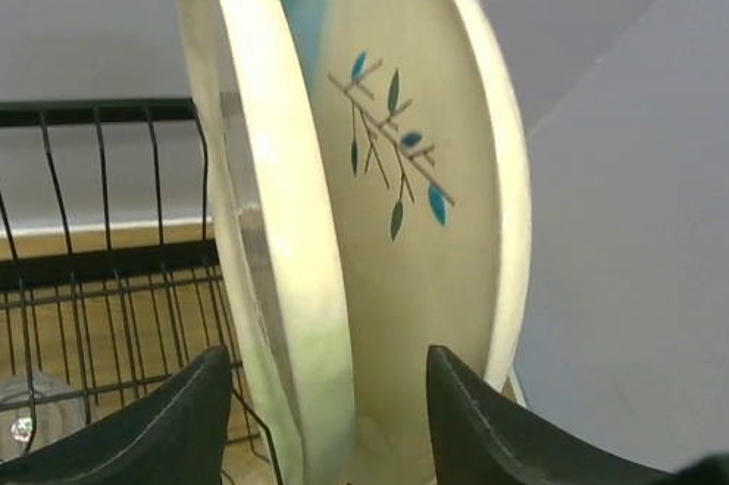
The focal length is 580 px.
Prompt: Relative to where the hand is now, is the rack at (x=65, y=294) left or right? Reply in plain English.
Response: Pretty sure it's left.

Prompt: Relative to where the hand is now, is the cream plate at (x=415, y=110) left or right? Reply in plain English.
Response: Pretty sure it's right.

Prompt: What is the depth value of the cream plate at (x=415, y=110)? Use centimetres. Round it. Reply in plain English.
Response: Depth: 17 centimeters.

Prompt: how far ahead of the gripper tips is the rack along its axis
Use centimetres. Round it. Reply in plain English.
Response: 21 centimeters in the pointing direction.

